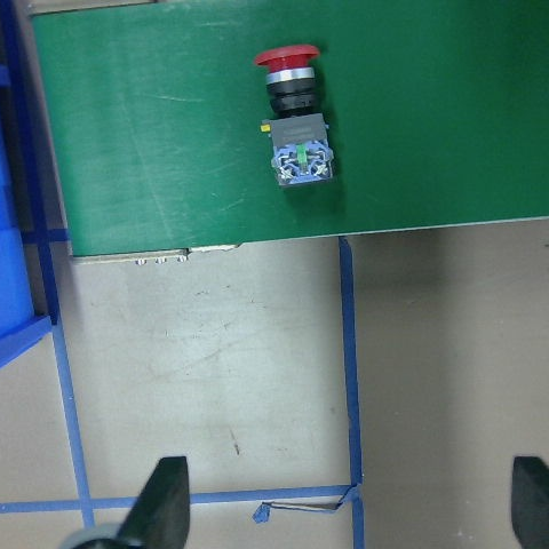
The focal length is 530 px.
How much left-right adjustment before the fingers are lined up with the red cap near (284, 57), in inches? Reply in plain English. Seen from the wrist camera, the red cap near (284, 57) is offset from the fingertips by 1.2 in left.
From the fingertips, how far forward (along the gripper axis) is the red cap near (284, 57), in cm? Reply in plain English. The axial distance from the jaws to the red cap near (284, 57) is 17.7 cm.
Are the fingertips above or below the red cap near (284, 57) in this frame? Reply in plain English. In the frame, the fingertips are below the red cap near (284, 57).
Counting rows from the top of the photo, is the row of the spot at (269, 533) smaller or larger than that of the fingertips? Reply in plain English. The row number is larger for the spot at (269, 533).
